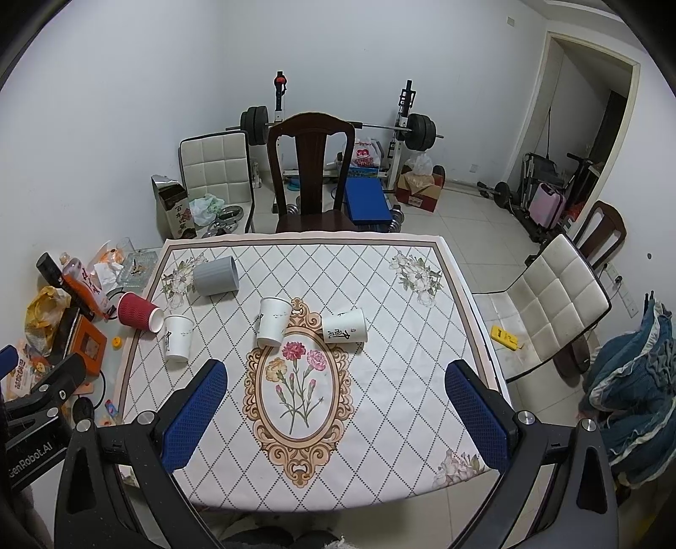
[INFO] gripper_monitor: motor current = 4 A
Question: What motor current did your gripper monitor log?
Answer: The logged motor current is 4 A.

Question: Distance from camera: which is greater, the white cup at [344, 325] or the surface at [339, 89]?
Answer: surface at [339, 89]

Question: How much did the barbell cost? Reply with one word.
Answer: Unknown

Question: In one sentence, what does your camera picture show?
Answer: It shows a room with white walls, where robot arms reach toward a cloth-covered table with cups on it and exercise equipment stands in the background.

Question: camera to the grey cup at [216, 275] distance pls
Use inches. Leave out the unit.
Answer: 20.2

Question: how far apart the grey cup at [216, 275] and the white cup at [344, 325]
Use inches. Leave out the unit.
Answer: 11.3

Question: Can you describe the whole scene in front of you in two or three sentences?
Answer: I see a table with a patterned, flower-decorated cloth and several cups on it, some of them tipped over. Chairs stand around the table, and clutter is piled along the left side. Behind it are a barbell on a rack and a doorway on the right.

